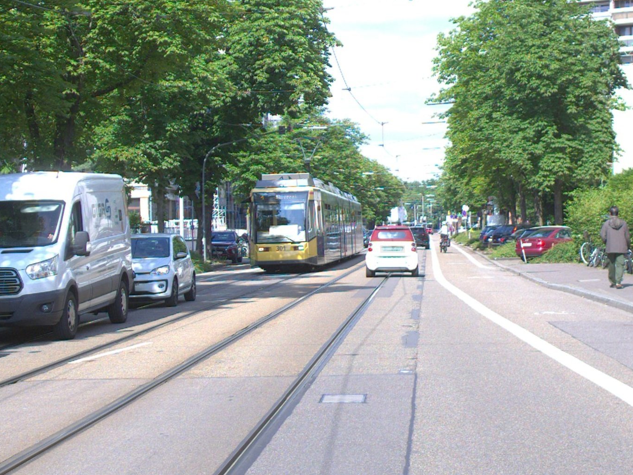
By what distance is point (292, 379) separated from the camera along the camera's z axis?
625 inches

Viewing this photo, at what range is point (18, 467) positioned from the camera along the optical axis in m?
10.2

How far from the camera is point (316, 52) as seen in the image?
229ft

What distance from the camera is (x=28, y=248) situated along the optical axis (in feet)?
73.0

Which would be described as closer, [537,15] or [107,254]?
[107,254]

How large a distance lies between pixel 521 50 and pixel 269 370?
56510 millimetres

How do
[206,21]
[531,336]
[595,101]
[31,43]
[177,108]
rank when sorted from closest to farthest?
[531,336] < [31,43] < [206,21] < [177,108] < [595,101]

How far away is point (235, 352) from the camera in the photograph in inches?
756

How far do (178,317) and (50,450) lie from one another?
1600cm

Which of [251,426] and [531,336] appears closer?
[251,426]

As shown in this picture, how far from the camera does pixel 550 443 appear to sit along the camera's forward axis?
1098cm

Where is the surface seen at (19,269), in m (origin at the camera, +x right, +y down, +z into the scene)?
(-4.08, 0.44, 21.88)

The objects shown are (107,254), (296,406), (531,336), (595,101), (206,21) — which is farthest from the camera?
(595,101)

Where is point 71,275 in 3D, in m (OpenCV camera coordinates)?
(-3.41, 0.52, 22.18)

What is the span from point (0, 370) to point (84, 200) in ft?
20.1

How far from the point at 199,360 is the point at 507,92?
58804 mm

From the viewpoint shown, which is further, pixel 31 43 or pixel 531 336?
pixel 31 43

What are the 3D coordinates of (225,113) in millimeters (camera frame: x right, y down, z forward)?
(-4149, -5626, 72694)

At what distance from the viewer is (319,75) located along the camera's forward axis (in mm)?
69639

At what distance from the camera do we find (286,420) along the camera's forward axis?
41.6ft

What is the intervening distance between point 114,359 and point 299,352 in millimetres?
2194

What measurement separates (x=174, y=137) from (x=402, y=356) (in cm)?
4517

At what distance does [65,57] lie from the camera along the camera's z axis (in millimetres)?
42939
